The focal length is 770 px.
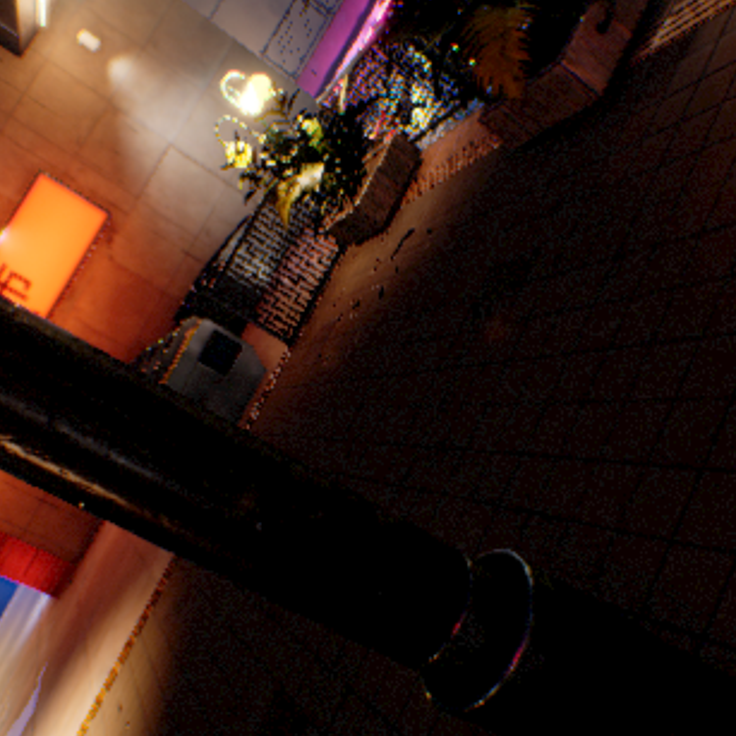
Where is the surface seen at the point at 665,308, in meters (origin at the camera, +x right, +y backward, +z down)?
(1.34, -3.52, -0.25)

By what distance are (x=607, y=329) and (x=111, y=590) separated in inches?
391

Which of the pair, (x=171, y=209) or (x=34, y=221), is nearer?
(x=34, y=221)

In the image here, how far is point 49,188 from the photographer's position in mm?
16516

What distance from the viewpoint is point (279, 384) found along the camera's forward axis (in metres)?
9.19

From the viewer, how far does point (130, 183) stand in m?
17.4

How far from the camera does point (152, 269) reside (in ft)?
57.1

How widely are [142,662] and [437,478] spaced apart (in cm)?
500

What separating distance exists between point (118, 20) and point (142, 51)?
782 mm

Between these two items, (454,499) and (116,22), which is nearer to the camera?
(454,499)

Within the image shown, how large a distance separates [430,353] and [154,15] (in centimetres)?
1537

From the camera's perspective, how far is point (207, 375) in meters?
9.91

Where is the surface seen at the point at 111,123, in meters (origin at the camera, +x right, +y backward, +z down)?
(-5.68, -17.31, -5.30)

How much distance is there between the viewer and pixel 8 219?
16352 mm

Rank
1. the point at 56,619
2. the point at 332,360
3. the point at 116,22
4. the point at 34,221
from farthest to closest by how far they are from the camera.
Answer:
the point at 116,22, the point at 34,221, the point at 56,619, the point at 332,360

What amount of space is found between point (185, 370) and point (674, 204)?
7087 mm

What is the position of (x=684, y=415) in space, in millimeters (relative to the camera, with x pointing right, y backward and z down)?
(1236, -3023, 202)

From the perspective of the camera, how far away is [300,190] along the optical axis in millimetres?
8504

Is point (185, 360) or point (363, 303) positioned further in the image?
point (185, 360)

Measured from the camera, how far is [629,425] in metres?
3.27

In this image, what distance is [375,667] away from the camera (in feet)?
12.9

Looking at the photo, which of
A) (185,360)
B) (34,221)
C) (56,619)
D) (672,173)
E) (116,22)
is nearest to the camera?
(672,173)

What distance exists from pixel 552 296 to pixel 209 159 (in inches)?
591
